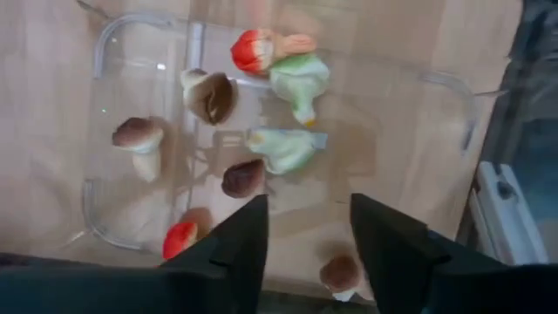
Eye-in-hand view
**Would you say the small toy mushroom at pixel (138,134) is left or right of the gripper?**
left

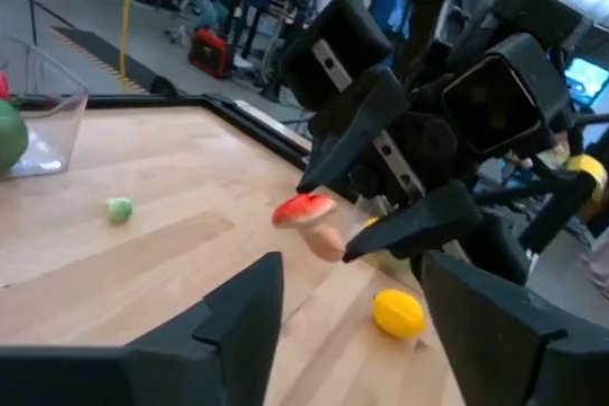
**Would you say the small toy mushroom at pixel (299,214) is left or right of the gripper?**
left

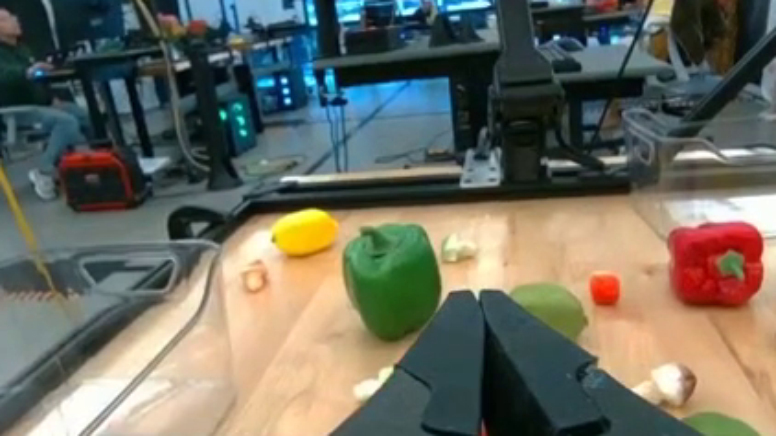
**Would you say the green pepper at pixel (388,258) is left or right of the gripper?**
left

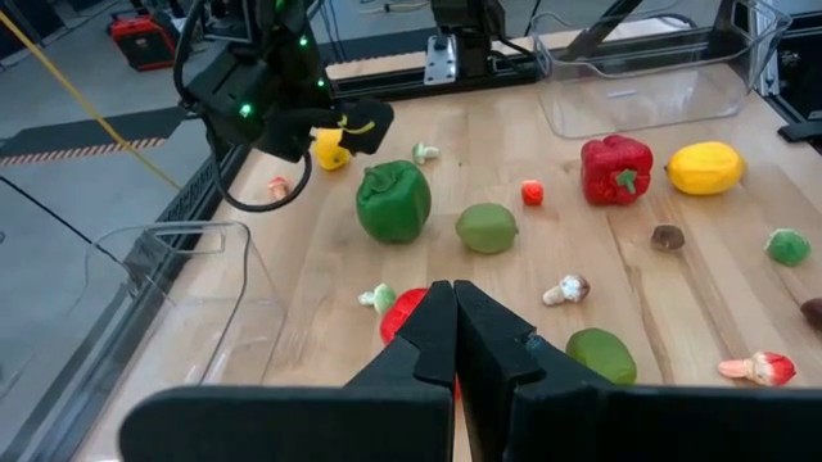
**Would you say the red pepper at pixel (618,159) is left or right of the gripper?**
right

